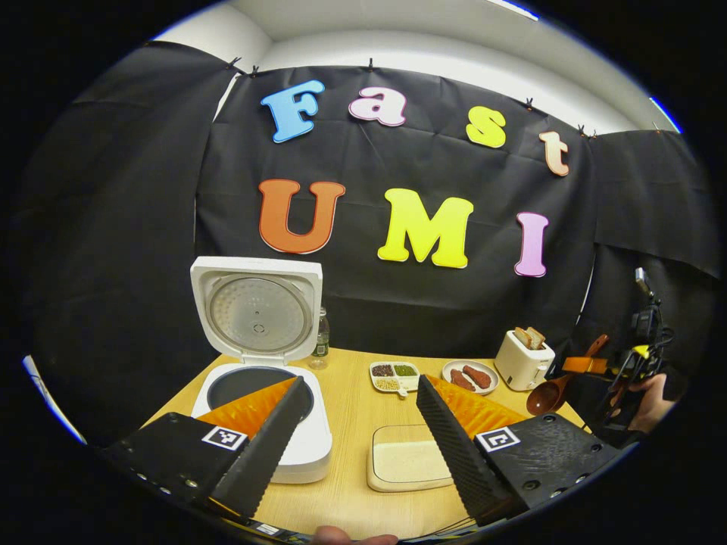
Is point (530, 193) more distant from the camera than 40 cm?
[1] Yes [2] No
1
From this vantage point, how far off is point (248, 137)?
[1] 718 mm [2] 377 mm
1
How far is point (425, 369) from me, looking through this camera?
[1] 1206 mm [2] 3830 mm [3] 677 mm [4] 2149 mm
3
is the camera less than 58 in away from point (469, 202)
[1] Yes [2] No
1
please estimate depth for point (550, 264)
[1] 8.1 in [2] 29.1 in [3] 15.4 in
2
